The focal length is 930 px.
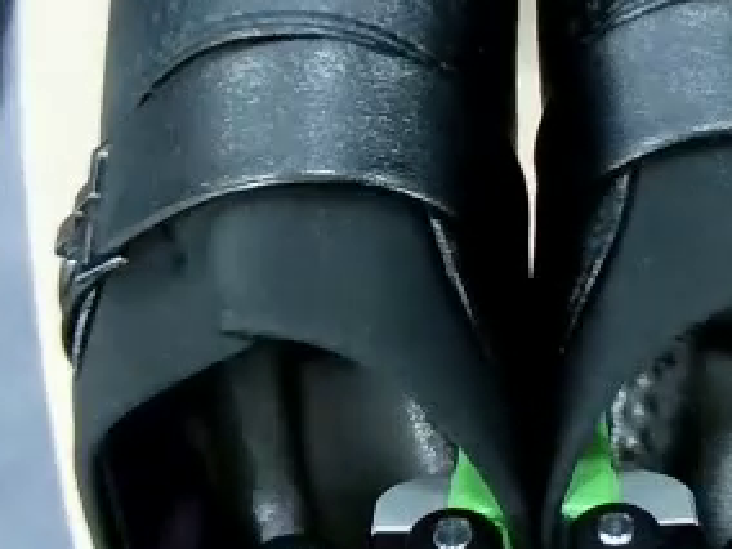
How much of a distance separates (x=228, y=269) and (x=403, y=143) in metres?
0.029

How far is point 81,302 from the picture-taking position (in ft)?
0.436

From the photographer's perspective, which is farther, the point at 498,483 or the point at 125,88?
the point at 125,88

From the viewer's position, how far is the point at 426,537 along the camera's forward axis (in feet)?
0.370

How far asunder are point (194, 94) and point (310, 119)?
1.9cm

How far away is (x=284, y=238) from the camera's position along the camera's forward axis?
0.389ft

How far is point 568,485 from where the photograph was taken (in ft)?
0.382

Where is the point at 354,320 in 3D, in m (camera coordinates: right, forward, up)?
(-0.002, 0.116, -0.006)

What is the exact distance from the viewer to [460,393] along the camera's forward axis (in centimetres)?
11.8

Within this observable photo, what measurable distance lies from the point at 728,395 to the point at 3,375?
1433 millimetres

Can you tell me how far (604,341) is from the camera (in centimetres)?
11.4

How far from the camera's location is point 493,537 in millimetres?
114

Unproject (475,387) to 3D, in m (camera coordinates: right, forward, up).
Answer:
(0.014, 0.119, -0.015)

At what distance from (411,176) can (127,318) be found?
0.142ft

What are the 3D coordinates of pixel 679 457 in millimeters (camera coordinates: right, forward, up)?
(50, 144, -31)

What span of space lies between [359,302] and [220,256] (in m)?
0.019

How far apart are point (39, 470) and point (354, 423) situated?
1399 millimetres

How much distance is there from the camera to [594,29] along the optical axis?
0.434 ft

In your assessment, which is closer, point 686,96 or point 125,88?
point 686,96

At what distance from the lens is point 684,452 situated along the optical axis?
144 mm

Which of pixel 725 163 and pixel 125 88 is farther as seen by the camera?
pixel 125 88
